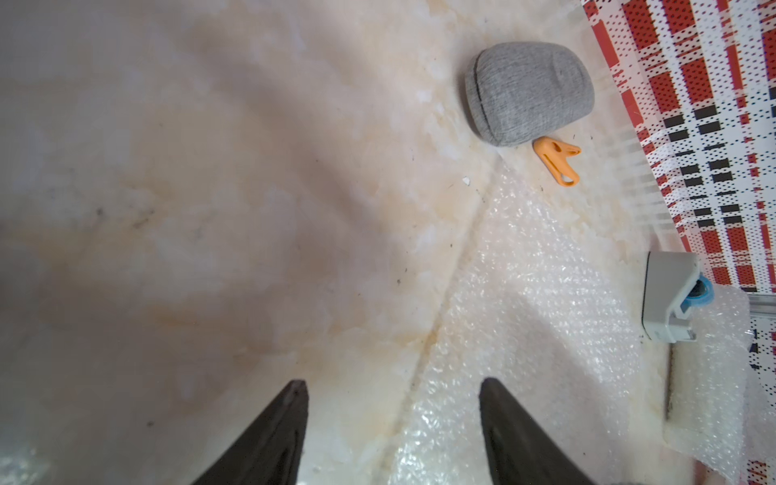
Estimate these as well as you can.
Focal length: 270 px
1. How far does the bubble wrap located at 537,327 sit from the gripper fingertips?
The gap is 172 mm.
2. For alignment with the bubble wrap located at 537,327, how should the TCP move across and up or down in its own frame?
Go 119 mm to the right and 70 mm down.
